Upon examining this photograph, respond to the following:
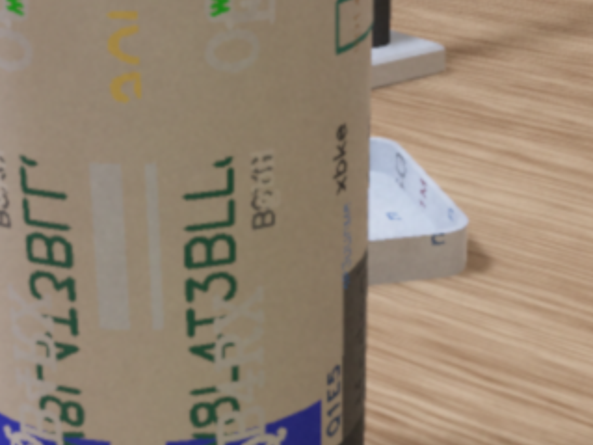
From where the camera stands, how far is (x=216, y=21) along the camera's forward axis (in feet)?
0.74

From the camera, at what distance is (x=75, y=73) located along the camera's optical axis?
0.23 metres

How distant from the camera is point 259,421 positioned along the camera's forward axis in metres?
0.26

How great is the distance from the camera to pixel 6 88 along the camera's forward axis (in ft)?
0.77

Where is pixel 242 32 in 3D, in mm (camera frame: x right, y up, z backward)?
(-9, 32, -230)

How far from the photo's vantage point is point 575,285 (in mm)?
442

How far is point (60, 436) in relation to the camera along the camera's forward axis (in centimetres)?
25.9

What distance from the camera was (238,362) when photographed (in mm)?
253

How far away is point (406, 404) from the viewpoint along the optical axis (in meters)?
0.37

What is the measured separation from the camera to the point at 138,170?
9.23 inches
